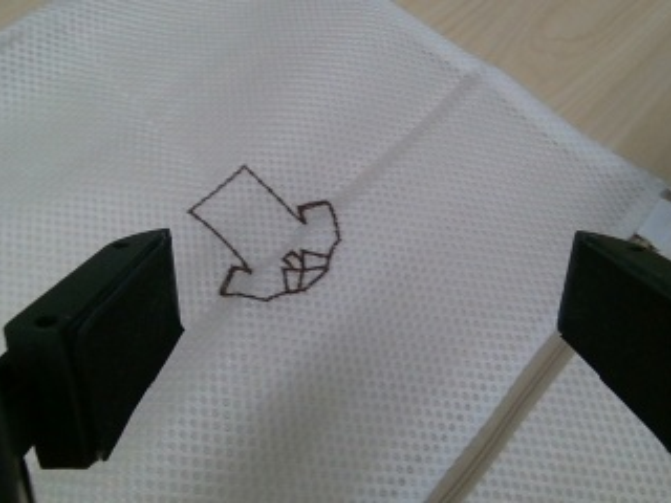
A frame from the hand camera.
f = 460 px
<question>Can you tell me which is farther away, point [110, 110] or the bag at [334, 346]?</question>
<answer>Point [110, 110] is further away.</answer>
